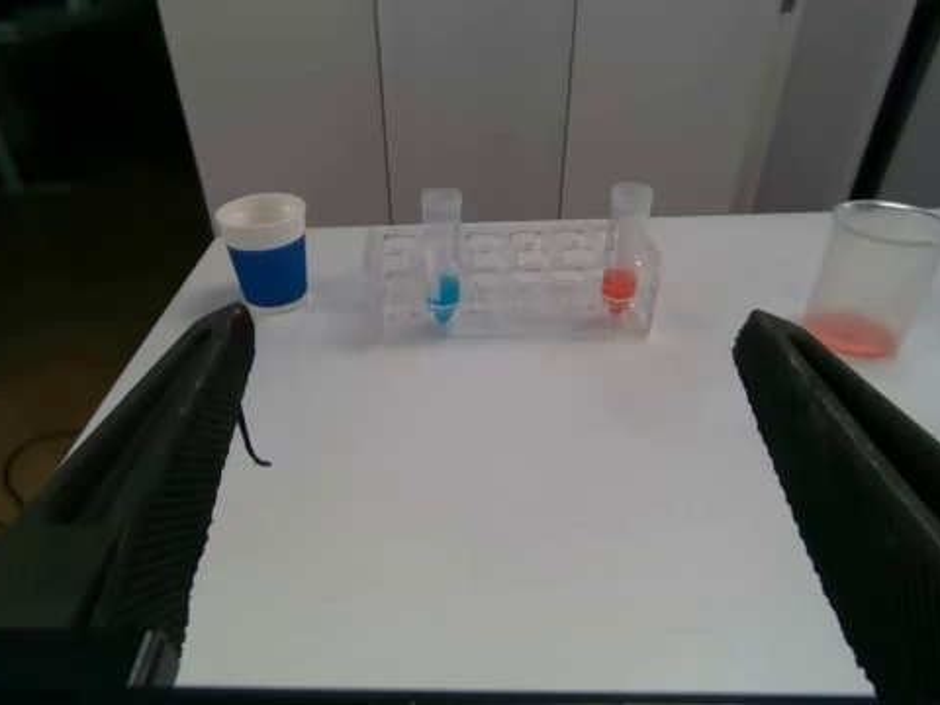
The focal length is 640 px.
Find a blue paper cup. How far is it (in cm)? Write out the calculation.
Location: (261, 222)
Endpoints: (259, 194), (263, 310)
Size in the image = sqrt((263 - 259)^2 + (310 - 194)^2) = 116 px
Physical size: about 10.5 cm
Depth = focal length * physical size / size in the image = 640 * 10.5 / 116 = 57.9 cm
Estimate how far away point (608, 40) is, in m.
1.232
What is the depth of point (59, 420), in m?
1.684
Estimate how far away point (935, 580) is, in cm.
7.0
